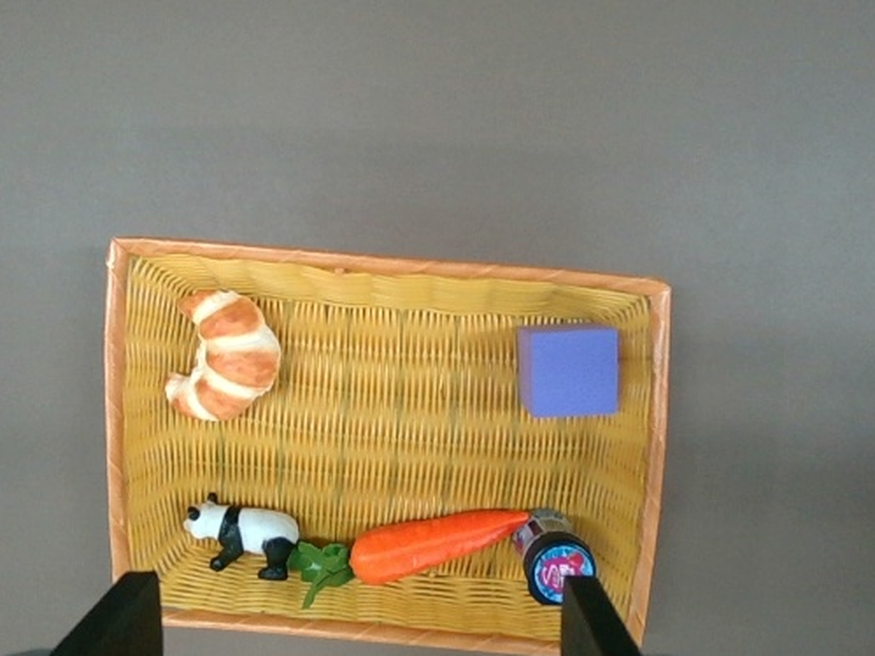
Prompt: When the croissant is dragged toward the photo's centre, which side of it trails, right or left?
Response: Left.

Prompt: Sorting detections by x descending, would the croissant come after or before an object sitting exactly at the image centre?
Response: After.

